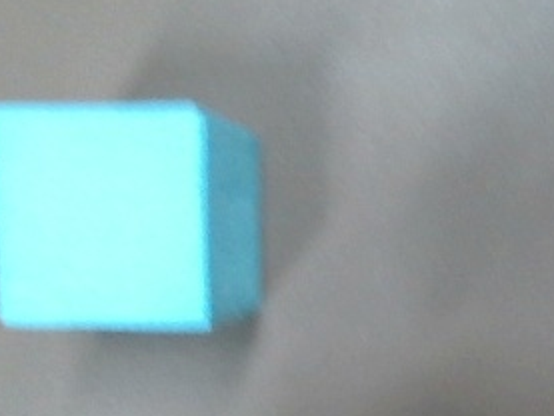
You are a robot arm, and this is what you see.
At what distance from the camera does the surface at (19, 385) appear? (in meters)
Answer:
0.293 meters
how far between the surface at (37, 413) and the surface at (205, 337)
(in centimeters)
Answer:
6.9 centimeters
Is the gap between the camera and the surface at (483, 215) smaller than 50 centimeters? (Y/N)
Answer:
Y
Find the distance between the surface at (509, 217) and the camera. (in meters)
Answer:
0.254 meters
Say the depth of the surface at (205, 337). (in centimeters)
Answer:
27.8 centimeters
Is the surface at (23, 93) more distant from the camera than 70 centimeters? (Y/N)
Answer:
N
